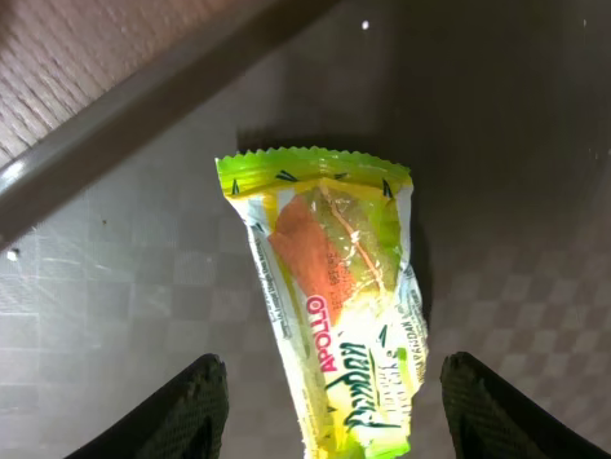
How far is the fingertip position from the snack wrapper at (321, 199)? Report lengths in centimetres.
4.7 cm
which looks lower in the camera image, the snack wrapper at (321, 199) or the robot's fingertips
the robot's fingertips
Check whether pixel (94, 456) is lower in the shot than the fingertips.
yes
